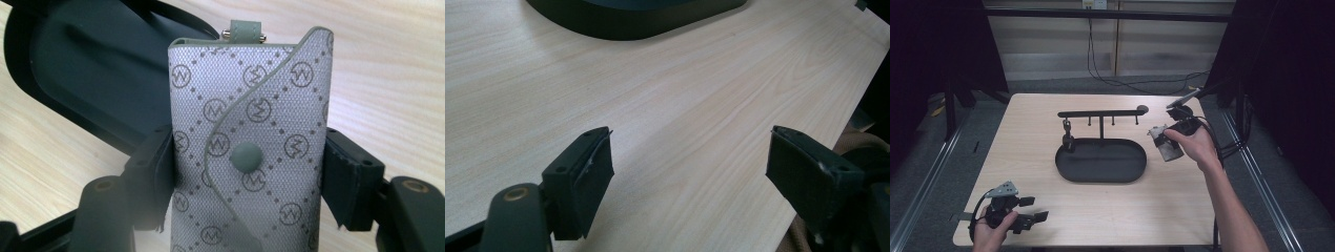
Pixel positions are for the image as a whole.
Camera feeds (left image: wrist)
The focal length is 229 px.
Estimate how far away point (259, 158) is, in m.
0.077
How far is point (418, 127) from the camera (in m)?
0.199
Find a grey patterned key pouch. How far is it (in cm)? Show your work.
Pixel: (252, 158)
Edges: (173, 136), (324, 136)
Apparent span = 324 - 173 = 151 px
Actual span: about 5.3 cm
Depth = focal length * actual span / apparent span = 229 * 5.3 / 151 = 8.0 cm
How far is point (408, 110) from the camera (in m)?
0.201
